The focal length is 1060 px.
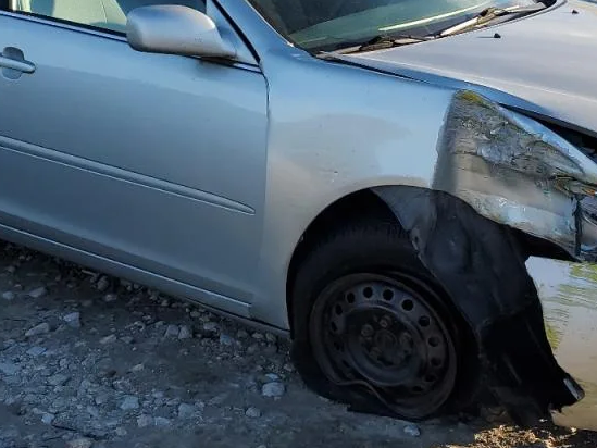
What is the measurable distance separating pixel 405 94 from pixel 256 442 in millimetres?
1103

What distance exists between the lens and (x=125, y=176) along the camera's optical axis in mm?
3419

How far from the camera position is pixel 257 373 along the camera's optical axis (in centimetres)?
354

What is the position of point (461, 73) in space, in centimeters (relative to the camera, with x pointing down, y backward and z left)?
(-43, -297, -46)

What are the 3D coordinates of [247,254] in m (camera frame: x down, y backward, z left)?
(0.09, -3.24, 0.16)

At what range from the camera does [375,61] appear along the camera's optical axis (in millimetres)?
3063

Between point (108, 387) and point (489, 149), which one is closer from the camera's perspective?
point (489, 149)

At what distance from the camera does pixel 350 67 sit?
303cm

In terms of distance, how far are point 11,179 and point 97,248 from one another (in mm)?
427

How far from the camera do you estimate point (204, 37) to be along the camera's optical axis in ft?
10.2

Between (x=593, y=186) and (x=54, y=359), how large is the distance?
1.92 m

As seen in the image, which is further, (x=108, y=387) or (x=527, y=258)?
(x=108, y=387)

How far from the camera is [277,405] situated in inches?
132

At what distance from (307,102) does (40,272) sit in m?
1.77

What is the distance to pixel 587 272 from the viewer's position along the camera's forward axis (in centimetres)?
266

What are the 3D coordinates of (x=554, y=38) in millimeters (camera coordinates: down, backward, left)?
(-613, -3469, -845)

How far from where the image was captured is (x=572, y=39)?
3.48 meters

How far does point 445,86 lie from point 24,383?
1683mm

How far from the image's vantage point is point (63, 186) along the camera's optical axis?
142 inches

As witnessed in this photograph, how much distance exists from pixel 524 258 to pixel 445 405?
0.54m

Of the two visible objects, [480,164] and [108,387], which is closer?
[480,164]
